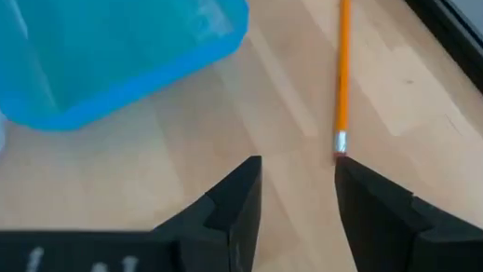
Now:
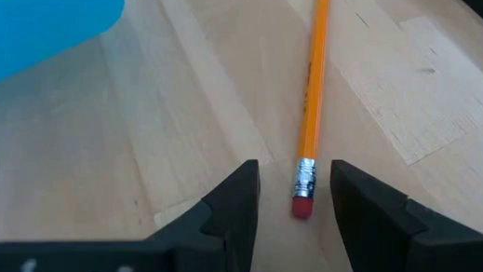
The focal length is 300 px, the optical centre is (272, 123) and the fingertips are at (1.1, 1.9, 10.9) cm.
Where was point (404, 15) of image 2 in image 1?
[396, 44]
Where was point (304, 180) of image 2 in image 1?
[341, 144]
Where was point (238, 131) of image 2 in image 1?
[299, 115]
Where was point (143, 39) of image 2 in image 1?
[240, 61]
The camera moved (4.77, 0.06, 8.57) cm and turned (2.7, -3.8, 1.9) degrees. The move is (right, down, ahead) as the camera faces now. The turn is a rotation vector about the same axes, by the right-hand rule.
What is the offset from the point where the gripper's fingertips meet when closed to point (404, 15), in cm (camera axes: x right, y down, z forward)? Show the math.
In image 1: (396, 44)
Lens distortion: small
Corrected for the turn = (396, 44) rotated by (-2.7, 3.8, -1.9) degrees = (416, 52)
Disparity in y = 52 - 15 = 37 px
Pixels from centre = 52 - 123 = -71 px
Depth = (focal length * move down - pixels from centre * move ahead) / disparity = (300 * 0.06 - (-71) * 8.57) / 37 = (18 - (-608.47)) / 37 = 626.47 / 37 = 16.9 cm
Right of the camera = (x - centre x) * depth / focal length = (404 - 272) * 16.9 / 300 = 7.4 cm
Down from the camera = (y - centre y) * depth / focal length = (15 - 123) * 16.9 / 300 = -6.1 cm
Offset = (right, down, depth) - fingertips = (7.4, -6.1, 16.9) - (1.1, 1.9, 10.9) = (6.3, -8.0, 6.0) cm
Between the fingers? no
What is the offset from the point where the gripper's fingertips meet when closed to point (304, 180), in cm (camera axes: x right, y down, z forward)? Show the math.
In image 1: (341, 144)
Lens distortion: small
Corrected for the turn = (341, 144) rotated by (-2.7, 3.8, -1.9) degrees = (364, 156)
Disparity in x = 364 - 304 = 60 px
Pixels from centre = 364 - 272 = 92 px
Depth = (focal length * move right - pixels from centre * move ahead) / disparity = (300 * 4.77 - 92 * 8.57) / 60 = (1431 - 788.44) / 60 = 642.56 / 60 = 10.7 cm
Right of the camera = (x - centre x) * depth / focal length = (304 - 272) * 10.7 / 300 = 1.1 cm
Down from the camera = (y - centre y) * depth / focal length = (180 - 123) * 10.7 / 300 = 2.0 cm
Offset = (right, down, depth) - fingertips = (1.1, 2.0, 10.7) - (1.1, 1.9, 10.9) = (0.0, 0.1, -0.2) cm
Between the fingers? yes
